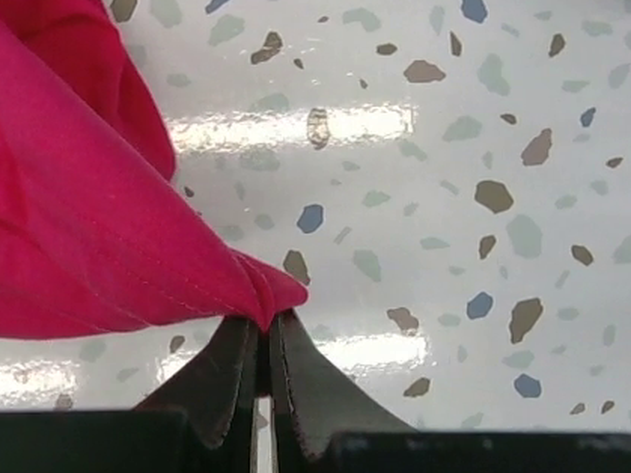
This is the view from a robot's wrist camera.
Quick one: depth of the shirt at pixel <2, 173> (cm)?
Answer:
24.1 centimeters
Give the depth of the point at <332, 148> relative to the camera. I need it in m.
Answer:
0.302 meters
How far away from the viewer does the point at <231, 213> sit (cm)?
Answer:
29.6 centimeters
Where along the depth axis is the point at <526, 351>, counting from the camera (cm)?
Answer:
32.1 centimeters
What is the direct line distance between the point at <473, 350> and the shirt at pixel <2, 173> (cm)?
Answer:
24.4 centimeters
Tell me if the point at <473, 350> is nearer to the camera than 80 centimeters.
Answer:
yes
